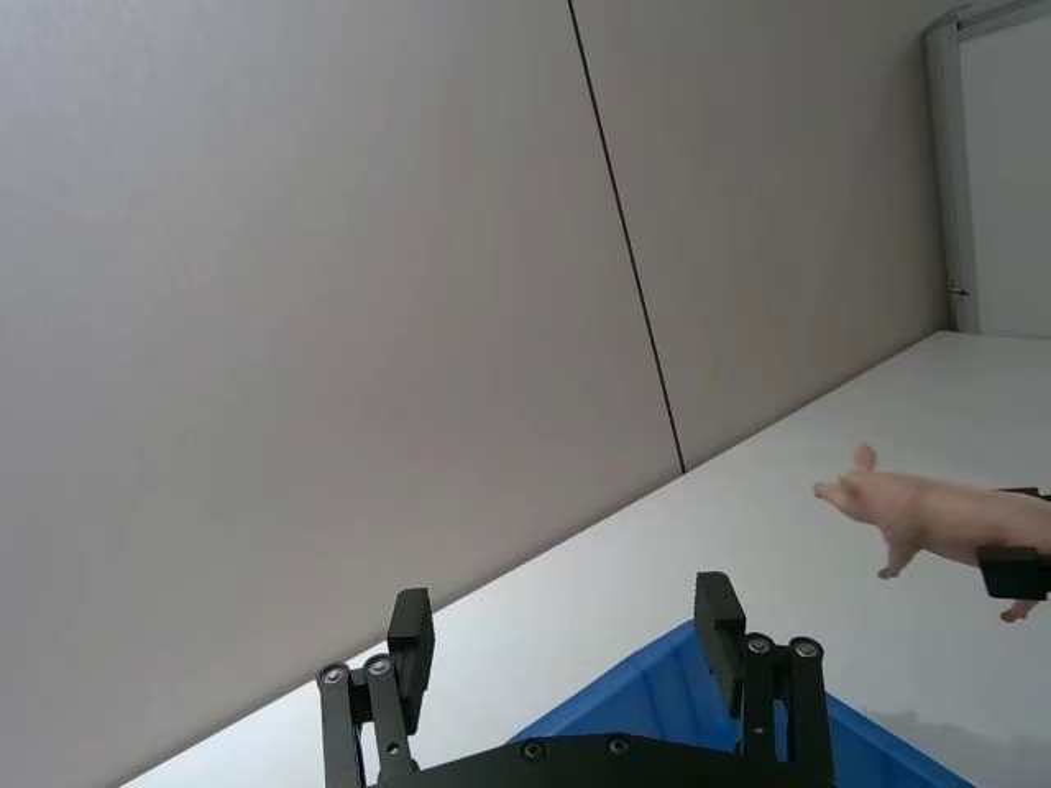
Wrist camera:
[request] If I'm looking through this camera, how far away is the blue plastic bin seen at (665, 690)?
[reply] 34.3 centimeters
